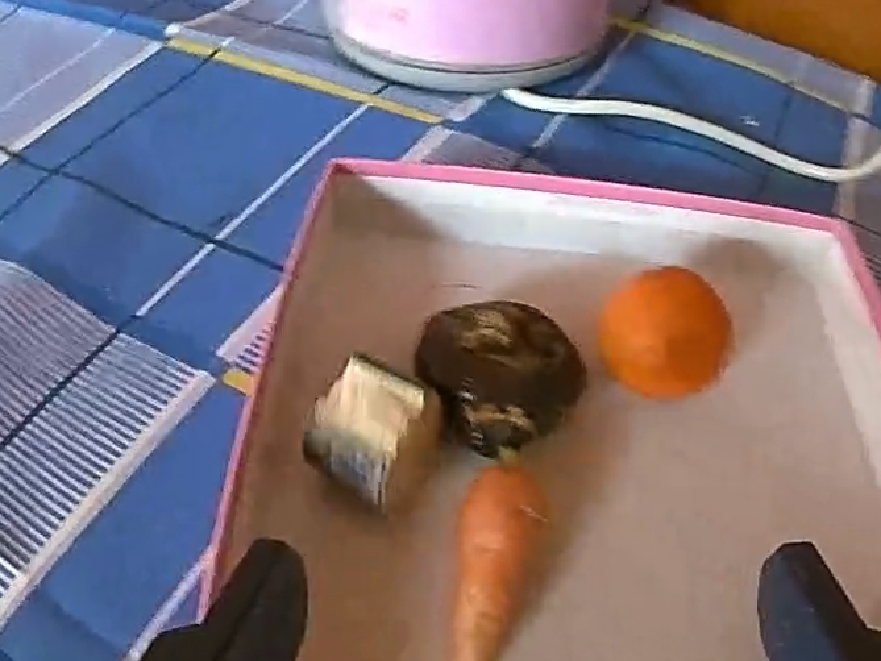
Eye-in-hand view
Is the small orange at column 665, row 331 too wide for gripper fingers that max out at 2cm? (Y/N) Y.
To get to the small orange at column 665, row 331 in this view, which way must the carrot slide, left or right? Right.
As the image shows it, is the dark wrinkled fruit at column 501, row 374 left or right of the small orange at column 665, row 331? Left.
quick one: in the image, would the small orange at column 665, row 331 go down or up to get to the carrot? Down.
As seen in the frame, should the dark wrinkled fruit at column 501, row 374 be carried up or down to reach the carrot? Down.
